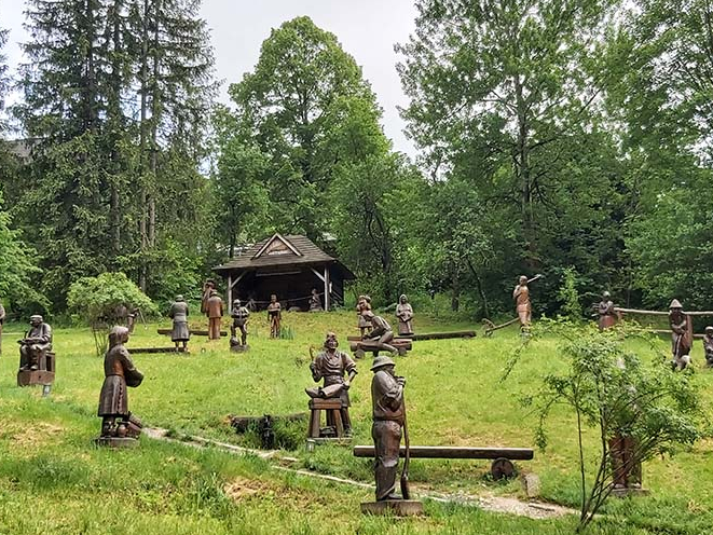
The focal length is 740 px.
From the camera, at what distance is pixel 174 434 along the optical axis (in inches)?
480

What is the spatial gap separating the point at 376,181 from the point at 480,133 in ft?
23.5

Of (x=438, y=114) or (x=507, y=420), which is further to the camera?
(x=438, y=114)

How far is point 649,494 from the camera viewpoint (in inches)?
371

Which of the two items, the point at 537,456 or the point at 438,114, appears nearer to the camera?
the point at 537,456

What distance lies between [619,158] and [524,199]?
4979mm

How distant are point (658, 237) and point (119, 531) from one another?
24561 mm

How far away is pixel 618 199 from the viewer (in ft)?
110

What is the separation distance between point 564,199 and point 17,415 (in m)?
25.8

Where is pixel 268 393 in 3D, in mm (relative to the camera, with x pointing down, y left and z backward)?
(2586, 1819, -15270)

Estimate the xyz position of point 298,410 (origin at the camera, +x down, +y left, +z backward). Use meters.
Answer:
(2.68, 1.09, -13.90)

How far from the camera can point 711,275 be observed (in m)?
25.2

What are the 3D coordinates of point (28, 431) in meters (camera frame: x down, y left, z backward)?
(2.45, 4.89, -11.11)

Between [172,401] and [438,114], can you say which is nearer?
[172,401]

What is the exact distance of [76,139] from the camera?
34.5m

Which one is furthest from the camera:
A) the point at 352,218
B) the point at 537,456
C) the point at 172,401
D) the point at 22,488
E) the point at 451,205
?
the point at 352,218

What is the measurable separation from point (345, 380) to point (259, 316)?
845 inches

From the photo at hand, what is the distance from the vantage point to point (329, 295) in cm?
3802

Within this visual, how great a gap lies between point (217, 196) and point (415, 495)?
1354 inches

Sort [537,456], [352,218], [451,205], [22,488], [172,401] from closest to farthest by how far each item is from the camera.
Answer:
[22,488]
[537,456]
[172,401]
[451,205]
[352,218]

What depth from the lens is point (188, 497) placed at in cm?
818

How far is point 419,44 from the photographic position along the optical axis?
35106mm

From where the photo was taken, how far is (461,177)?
3397cm
